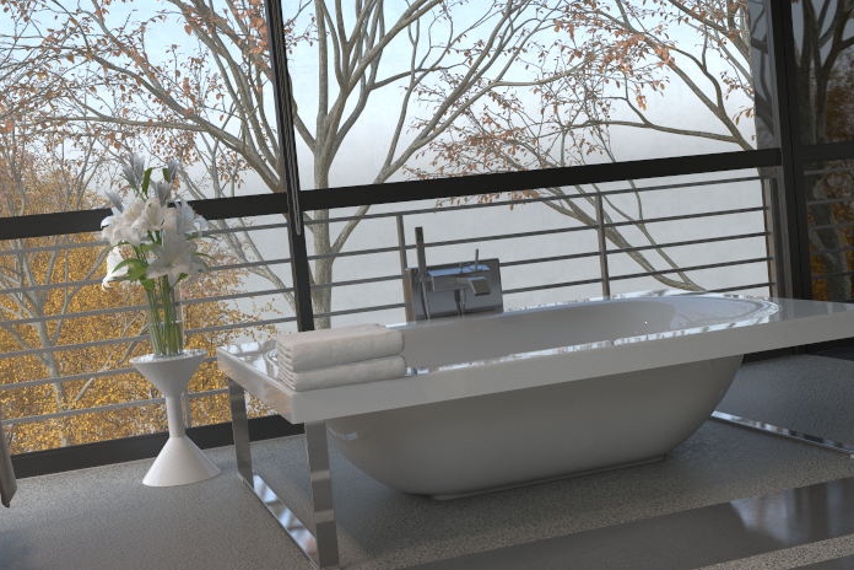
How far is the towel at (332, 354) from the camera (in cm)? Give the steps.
Opposite edges: (276, 363), (403, 346)
Physical size ≈ 36.4 cm
Apparent size = √((403 - 276)² + (363 - 346)²) = 128 px
Focal length ≈ 1090 px
Distance = focal length · physical size / apparent size = 1090 · 36.4 / 128 = 310.0 cm
